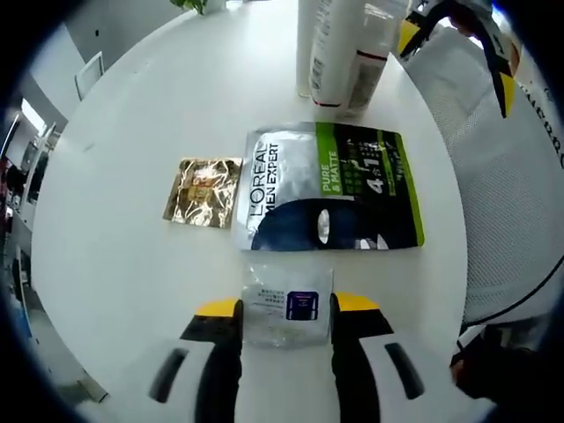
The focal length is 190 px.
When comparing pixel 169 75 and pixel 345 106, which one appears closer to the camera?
pixel 345 106

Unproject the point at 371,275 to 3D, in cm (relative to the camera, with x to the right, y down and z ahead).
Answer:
(6.6, 5.0, 12.6)

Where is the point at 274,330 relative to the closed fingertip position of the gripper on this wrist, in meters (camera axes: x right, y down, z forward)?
(-0.006, 0.037, -0.008)

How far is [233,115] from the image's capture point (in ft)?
0.567

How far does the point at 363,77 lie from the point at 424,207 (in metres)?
0.128

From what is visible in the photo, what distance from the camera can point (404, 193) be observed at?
14.4 cm

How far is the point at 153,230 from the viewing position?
13.9 cm

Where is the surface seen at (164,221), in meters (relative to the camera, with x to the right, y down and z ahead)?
(-0.109, 0.010, 0.141)

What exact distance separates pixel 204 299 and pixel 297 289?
7.3 cm

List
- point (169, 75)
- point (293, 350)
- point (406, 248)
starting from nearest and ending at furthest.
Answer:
1. point (293, 350)
2. point (406, 248)
3. point (169, 75)

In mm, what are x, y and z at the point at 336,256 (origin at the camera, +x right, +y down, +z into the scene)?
(37, 33, 131)

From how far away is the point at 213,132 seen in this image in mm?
167

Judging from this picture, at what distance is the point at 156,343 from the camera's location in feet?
0.351

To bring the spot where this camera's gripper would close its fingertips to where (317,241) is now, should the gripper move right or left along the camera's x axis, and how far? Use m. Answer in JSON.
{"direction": "right", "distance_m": 0.026}

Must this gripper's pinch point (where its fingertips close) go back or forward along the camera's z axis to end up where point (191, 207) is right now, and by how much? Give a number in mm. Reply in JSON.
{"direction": "forward", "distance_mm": 20}

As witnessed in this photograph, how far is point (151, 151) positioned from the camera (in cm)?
16.5

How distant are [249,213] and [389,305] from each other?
0.135 meters

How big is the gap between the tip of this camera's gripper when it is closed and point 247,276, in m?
0.026

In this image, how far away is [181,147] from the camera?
0.164 metres

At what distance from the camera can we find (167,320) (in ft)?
0.379

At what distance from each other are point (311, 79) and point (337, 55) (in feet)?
0.121

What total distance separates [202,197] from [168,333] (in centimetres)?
12.7

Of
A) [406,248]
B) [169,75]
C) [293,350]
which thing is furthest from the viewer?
[169,75]

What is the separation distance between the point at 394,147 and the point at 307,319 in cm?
17.6

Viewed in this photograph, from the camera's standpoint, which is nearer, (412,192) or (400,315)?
(400,315)

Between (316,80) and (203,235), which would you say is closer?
(316,80)

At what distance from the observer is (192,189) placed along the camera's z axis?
14.9 cm
